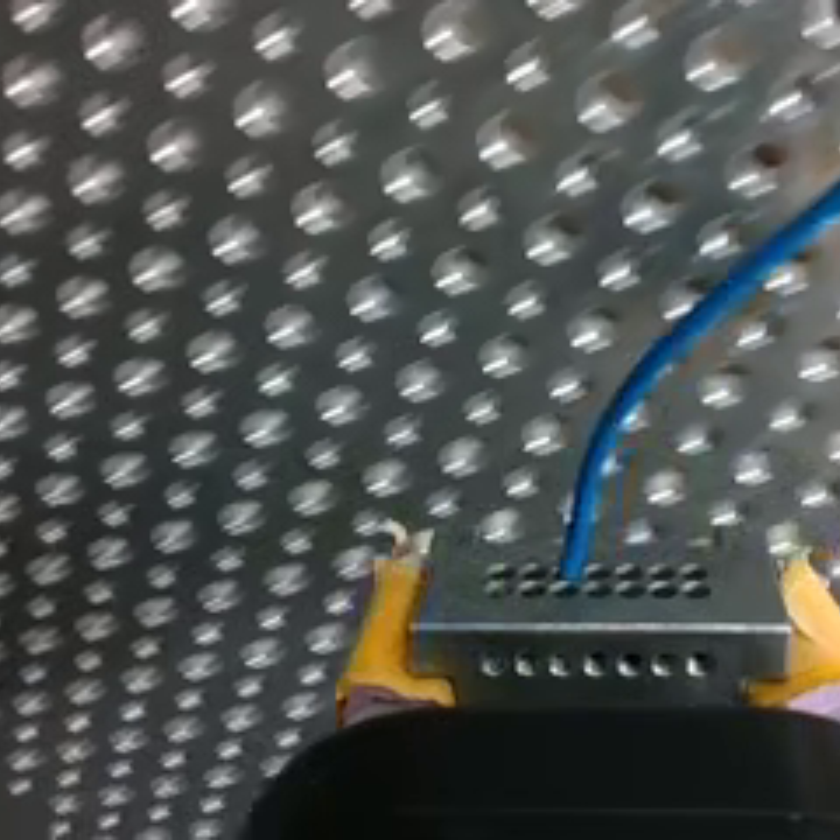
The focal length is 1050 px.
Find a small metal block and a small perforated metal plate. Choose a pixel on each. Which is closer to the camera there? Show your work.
Small metal block: pixel (652, 635), depth: about 11.0 cm
Small perforated metal plate: pixel (278, 250), depth: about 20.8 cm
Comparison: 11.0 < 20.8
Closer to the camera: small metal block
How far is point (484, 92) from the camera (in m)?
0.18
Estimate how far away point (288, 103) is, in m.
0.19
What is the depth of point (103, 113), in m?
0.20
